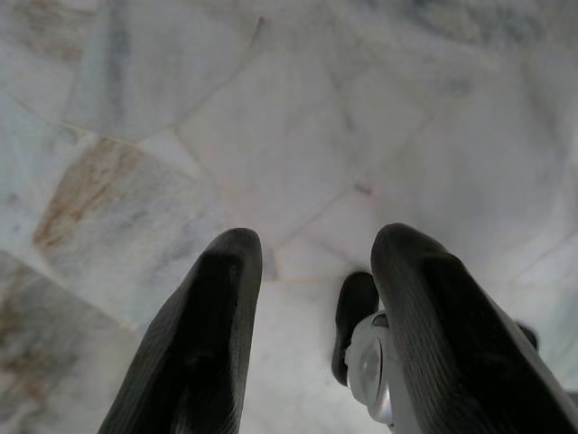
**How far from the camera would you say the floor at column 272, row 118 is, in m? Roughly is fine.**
approx. 0.72 meters

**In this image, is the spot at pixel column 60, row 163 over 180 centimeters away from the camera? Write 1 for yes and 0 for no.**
0

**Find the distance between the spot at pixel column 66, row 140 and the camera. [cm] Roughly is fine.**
approx. 77 centimeters

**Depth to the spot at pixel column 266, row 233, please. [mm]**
approx. 709 millimeters

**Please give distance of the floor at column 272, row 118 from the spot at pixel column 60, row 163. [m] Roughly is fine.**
approx. 0.46 meters

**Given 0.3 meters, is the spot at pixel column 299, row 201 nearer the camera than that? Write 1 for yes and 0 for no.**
0

